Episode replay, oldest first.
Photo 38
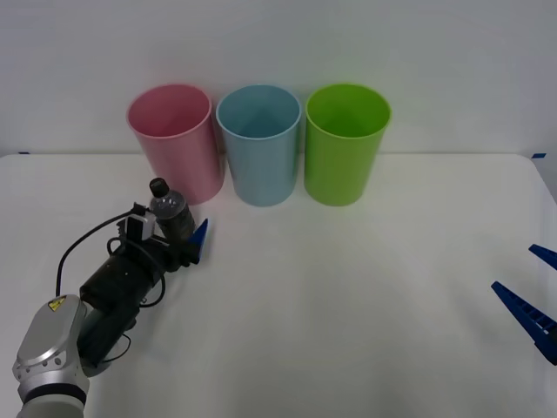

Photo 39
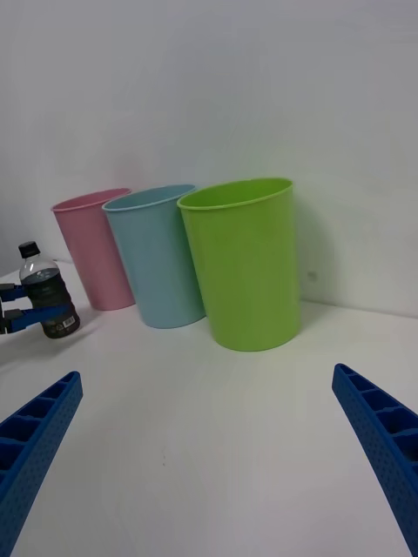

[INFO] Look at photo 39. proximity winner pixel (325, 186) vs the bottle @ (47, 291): Pixel (325, 186).
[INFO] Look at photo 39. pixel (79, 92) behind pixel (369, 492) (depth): 41 centimeters.
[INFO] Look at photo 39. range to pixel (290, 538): 28 centimeters.
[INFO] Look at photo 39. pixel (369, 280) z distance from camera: 52 centimeters.
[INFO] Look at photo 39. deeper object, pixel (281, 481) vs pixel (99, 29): Pixel (99, 29).
